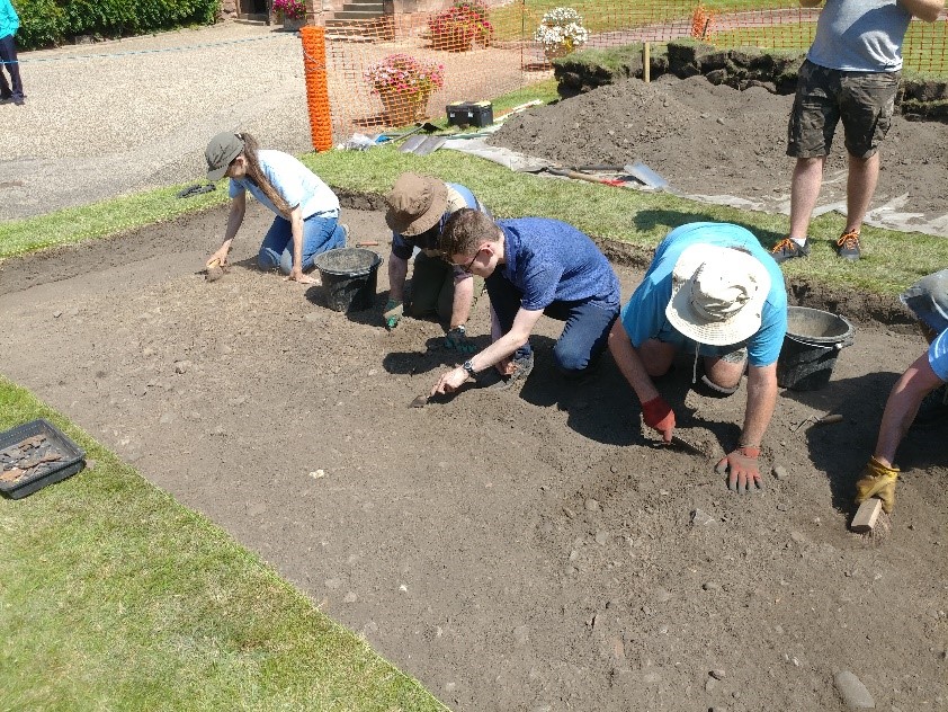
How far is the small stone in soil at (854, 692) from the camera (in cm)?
301.0
